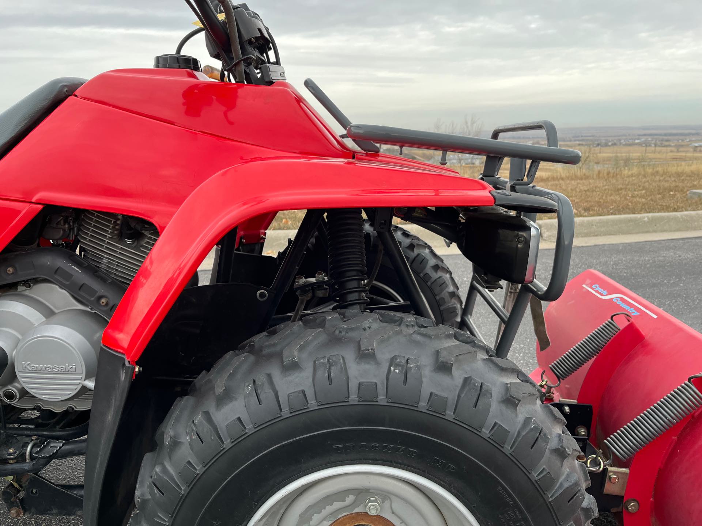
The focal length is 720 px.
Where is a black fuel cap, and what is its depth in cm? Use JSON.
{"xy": [177, 61], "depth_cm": 103.0}
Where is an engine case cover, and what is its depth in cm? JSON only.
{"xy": [60, 355], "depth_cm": 94.2}
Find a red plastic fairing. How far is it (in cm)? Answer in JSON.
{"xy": [260, 200], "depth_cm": 84.7}
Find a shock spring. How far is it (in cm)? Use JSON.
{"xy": [347, 256], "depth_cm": 106.9}
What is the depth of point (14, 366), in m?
0.962
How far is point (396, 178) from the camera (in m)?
0.887
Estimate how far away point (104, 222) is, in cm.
101.7
